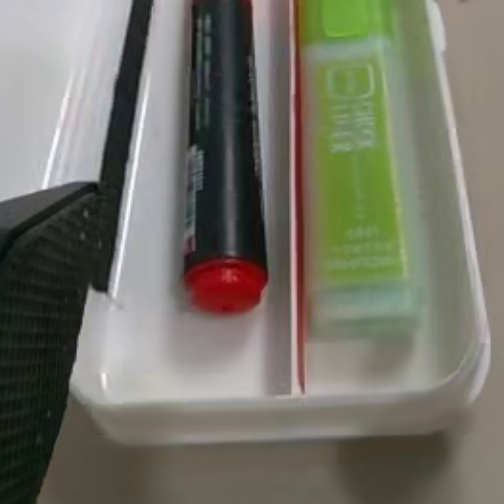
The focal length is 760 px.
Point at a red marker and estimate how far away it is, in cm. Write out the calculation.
Pixel: (225, 140)
Edge pixels: (188, 124), (257, 124)
Span in pixels = 257 - 188 = 69 px
Actual span ~ 1.7 cm
Distance from the camera = focal length * actual span / span in pixels = 760 * 1.7 / 69 = 18.7 cm
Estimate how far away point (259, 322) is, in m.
0.168
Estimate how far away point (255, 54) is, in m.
0.214
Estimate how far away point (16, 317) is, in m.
0.073
